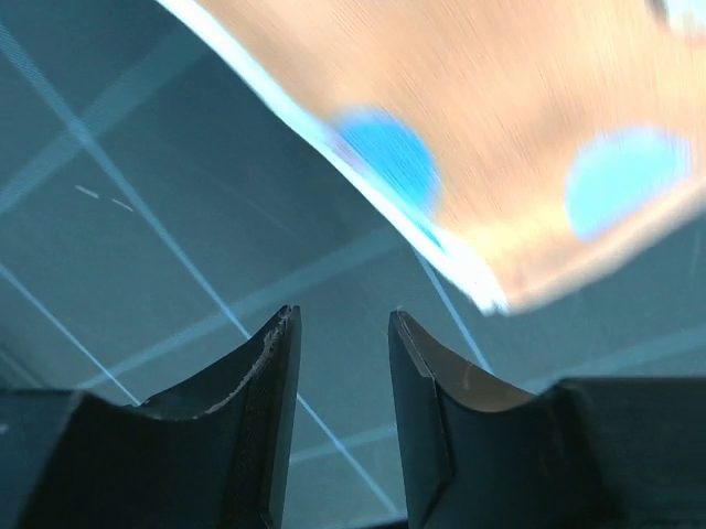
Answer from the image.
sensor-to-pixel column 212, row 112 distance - 7.0 inches.
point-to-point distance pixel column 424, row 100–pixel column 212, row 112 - 3.4 inches.
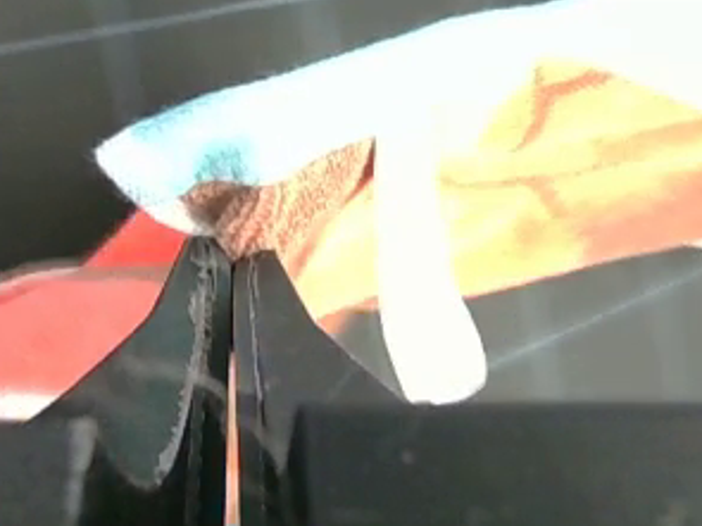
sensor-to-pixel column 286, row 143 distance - 5.7 inches.
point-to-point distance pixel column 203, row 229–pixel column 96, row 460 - 4.2 inches.
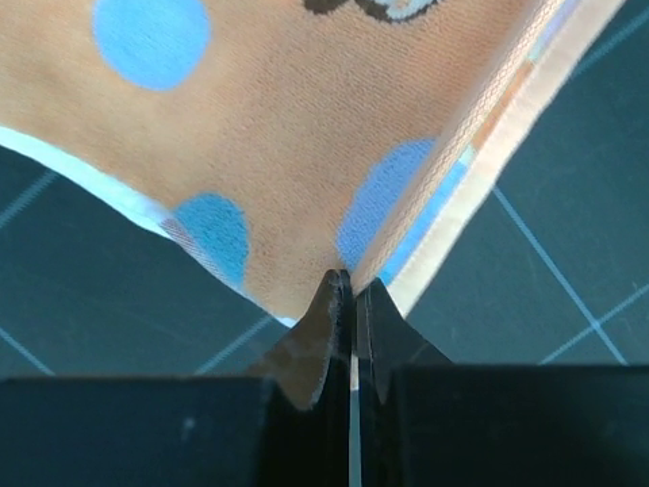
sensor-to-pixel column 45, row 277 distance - 9.6 inches.
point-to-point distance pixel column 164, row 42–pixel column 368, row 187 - 3.2 inches.
